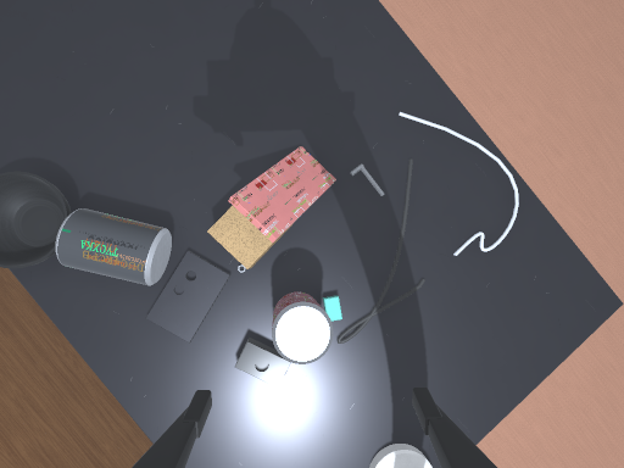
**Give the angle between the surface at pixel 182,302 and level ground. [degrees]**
0

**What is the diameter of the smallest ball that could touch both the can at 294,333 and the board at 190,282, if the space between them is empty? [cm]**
7

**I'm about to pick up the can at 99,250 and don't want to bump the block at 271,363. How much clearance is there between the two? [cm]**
14

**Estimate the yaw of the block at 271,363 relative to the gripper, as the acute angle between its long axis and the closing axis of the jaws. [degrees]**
27

